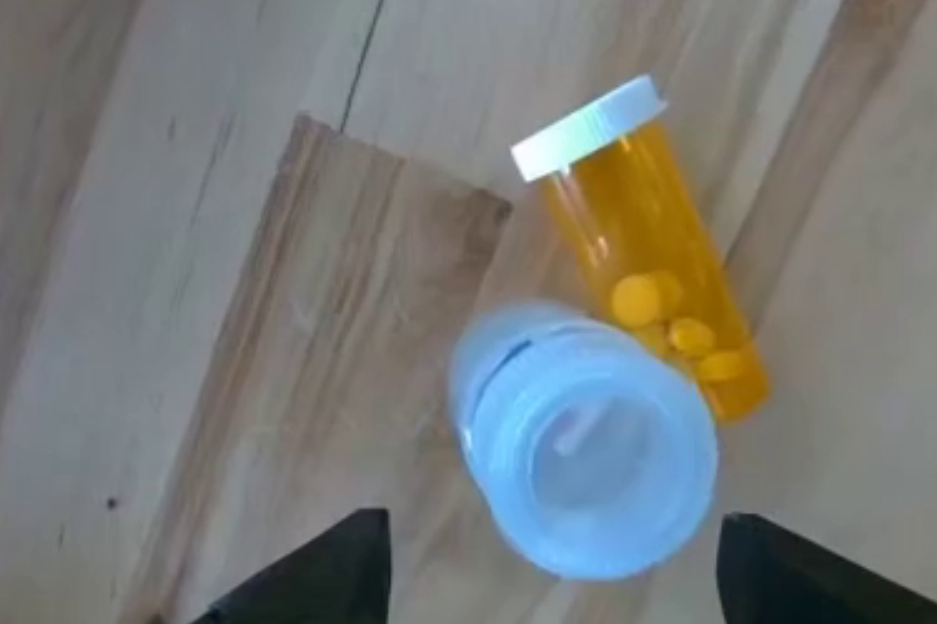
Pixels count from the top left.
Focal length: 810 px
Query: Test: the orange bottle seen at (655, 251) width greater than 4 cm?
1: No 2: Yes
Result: 1
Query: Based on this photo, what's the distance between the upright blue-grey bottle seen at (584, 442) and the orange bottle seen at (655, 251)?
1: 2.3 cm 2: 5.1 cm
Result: 2
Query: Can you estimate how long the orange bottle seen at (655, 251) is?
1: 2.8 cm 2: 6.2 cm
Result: 2
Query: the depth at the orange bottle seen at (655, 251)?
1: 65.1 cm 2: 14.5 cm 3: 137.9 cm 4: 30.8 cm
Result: 2
